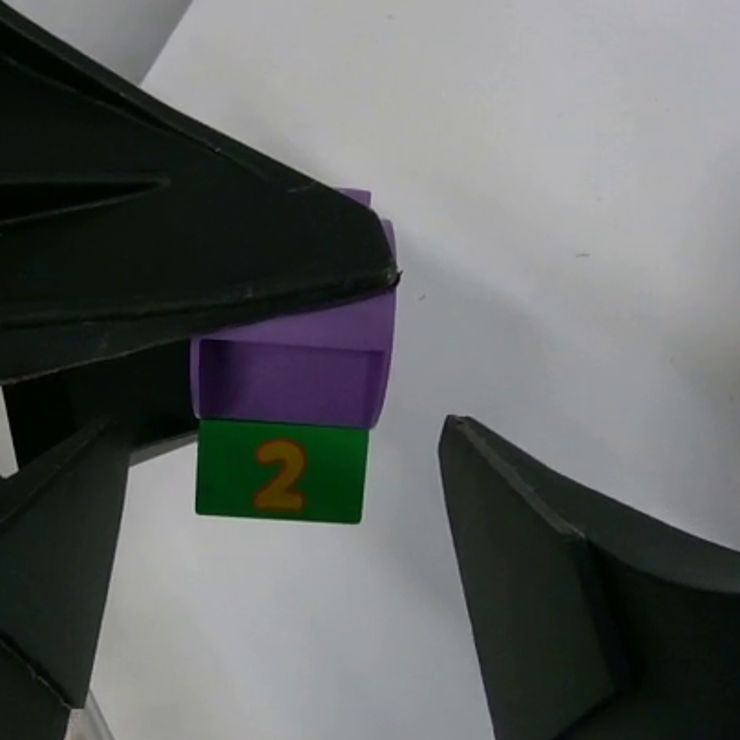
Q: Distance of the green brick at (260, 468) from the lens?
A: 0.13 meters
